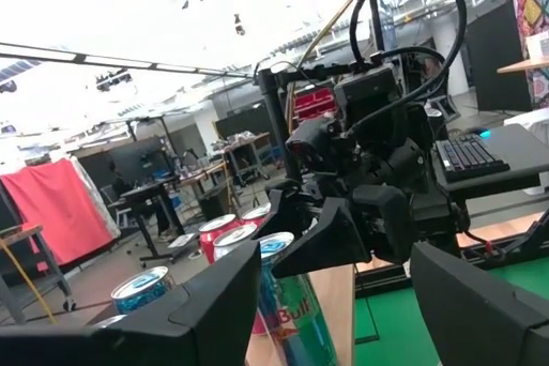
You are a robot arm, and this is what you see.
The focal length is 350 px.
[request] How far in front of the tool tip does the can at <285, 310> sit along the approach axis, ignoring sideways offset?
[reply] 14.7 cm
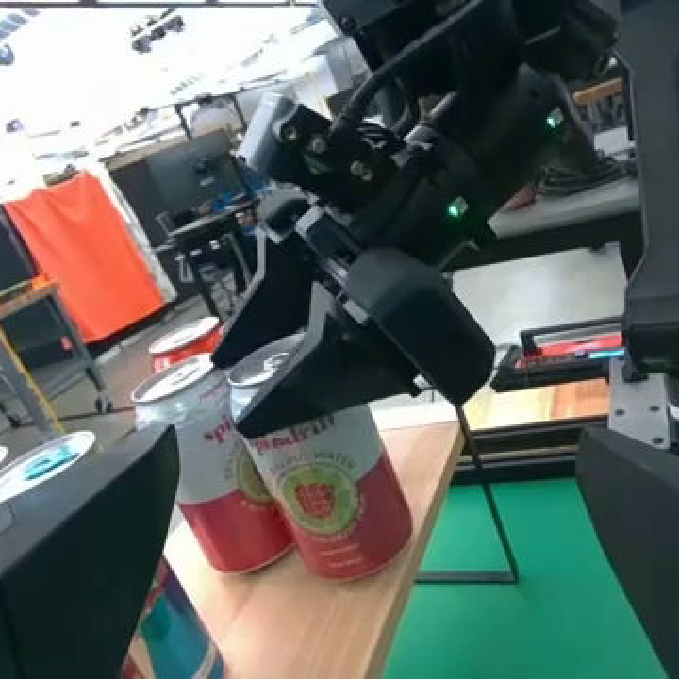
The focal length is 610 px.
[request] How far in front of the tool tip does the board at <347, 602> sit along the approach axis, ignoring sideways offset?
[reply] 14.9 cm
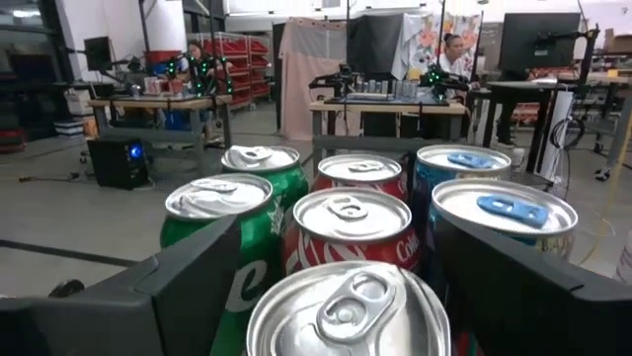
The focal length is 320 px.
[request] How far in front of the tool tip does the Coca-Cola can sit along the approach axis, ignoring sideways offset?
[reply] 2.7 cm
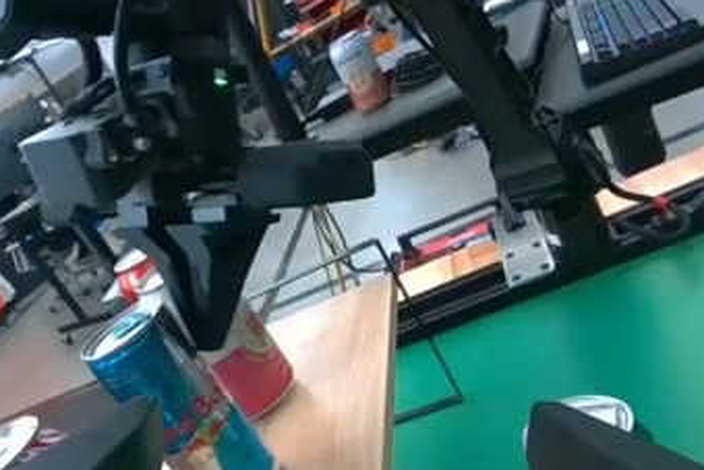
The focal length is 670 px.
[request] How far in front of the tool tip does the tall blue can at <187, 419> sit along the approach axis, ignoring sideways offset?
[reply] 20.7 cm
